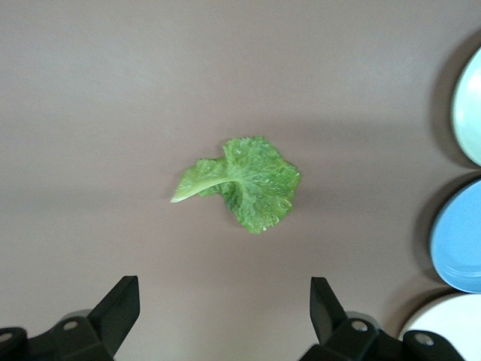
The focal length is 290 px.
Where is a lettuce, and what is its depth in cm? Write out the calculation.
Pixel: (252, 181)
Edge pixels: (197, 161), (291, 198)
Span in the image = √((291 - 197)² + (198 - 161)²) = 101 px
Physical span ≈ 14.1 cm
Distance = focal length · physical span / span in the image = 290 · 14.1 / 101 = 40.5 cm
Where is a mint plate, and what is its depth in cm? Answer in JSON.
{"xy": [470, 105], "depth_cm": 38.5}
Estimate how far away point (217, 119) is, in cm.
38.3
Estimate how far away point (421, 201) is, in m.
0.43
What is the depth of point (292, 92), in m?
0.38
